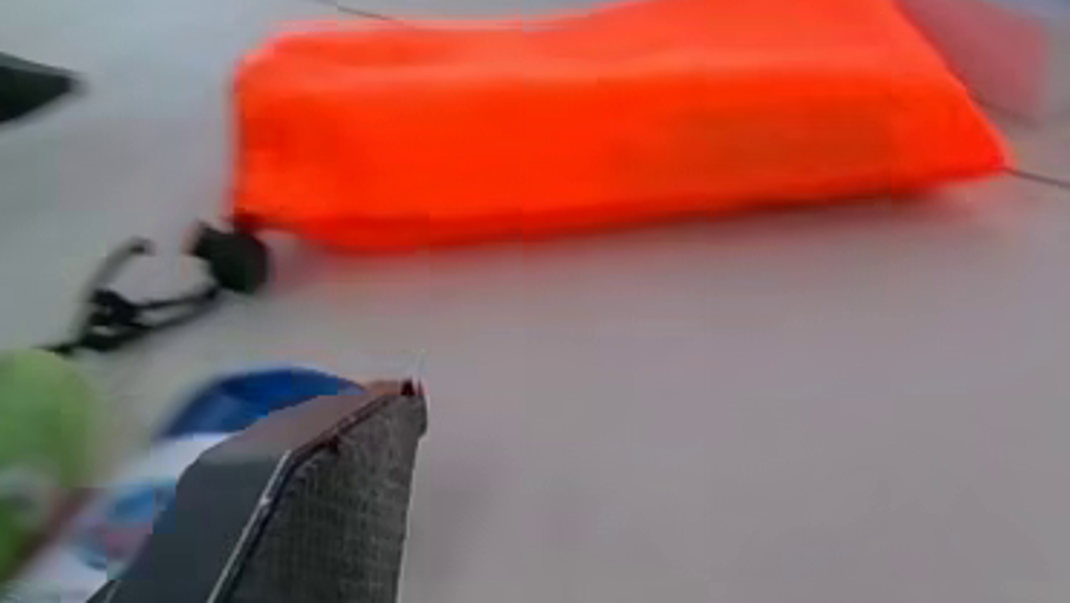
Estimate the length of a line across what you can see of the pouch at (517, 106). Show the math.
Real size ≈ 19.1 cm
Endpoints: (231, 141), (938, 57)
Size in the image = √((938 − 231)² + (141 − 57)²) = 712 px
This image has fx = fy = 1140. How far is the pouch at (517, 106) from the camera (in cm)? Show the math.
Distance from the camera = focal length × real size / size in the image = 1140 × 19.1 / 712 = 30.6 cm
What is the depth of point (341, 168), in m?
0.292
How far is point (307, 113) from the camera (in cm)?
29.5
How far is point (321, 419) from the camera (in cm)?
8.5
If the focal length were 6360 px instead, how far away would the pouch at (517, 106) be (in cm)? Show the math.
Distance from the camera = focal length × real size / size in the image = 6360 × 19.1 / 712 = 170.6 cm
